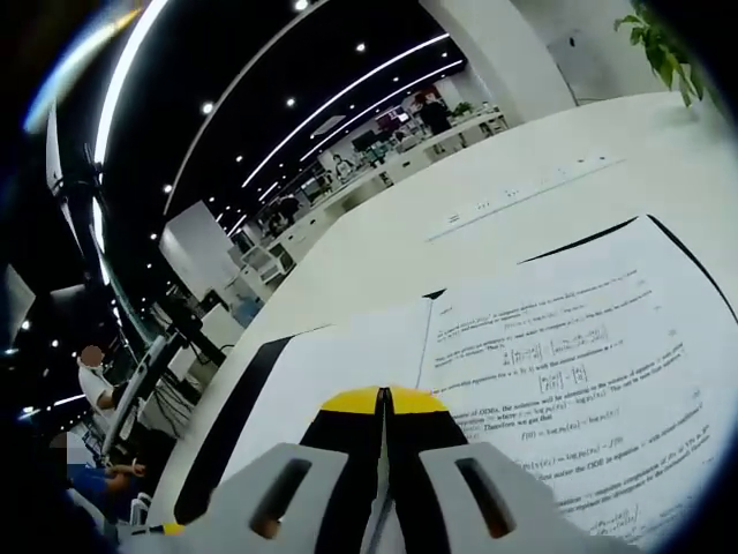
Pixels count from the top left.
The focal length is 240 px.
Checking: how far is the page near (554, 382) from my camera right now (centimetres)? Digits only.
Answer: 7.9
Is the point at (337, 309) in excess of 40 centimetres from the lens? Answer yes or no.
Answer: no
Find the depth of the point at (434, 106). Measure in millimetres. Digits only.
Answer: 3281
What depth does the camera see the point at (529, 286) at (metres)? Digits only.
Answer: 0.129
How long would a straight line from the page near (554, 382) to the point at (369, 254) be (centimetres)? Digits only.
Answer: 32.8
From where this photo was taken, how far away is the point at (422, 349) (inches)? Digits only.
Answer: 5.9
